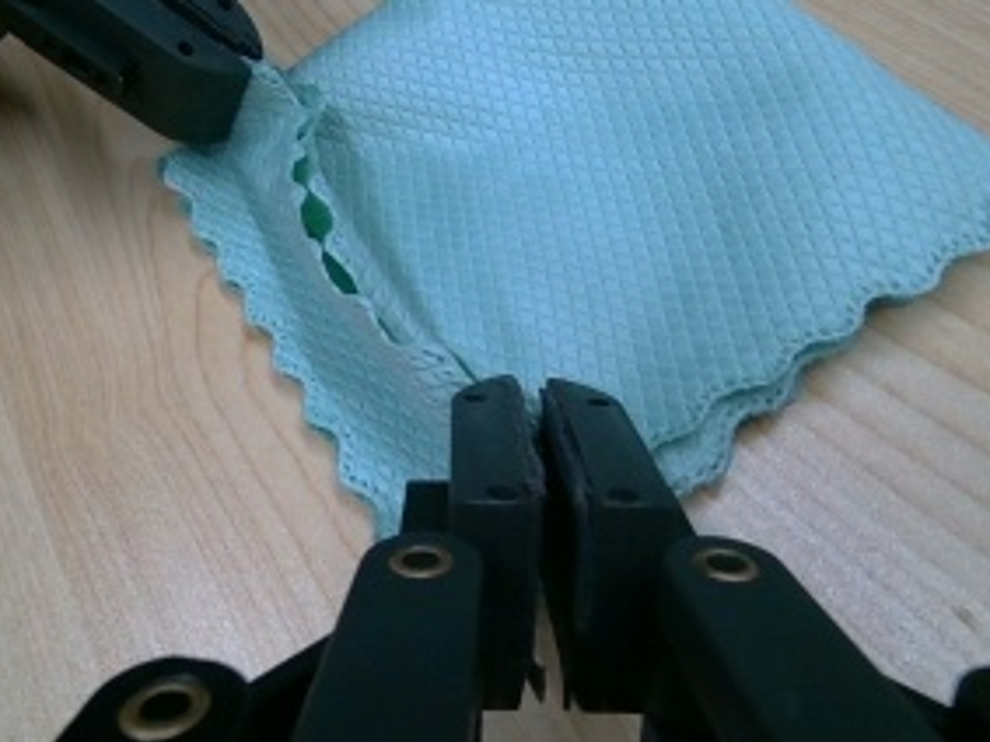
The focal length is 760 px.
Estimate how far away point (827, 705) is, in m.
0.052
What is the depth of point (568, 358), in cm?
11.3
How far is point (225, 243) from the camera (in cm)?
15.2
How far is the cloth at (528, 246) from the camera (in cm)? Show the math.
True size ≈ 11.8 cm
Endpoints: (300, 381), (858, 52)
Size in the image = sqrt((858 - 300)^2 + (381 - 52)^2) = 648 px
Distance = focal length * true size / size in the image = 760 * 11.8 / 648 = 13.8 cm
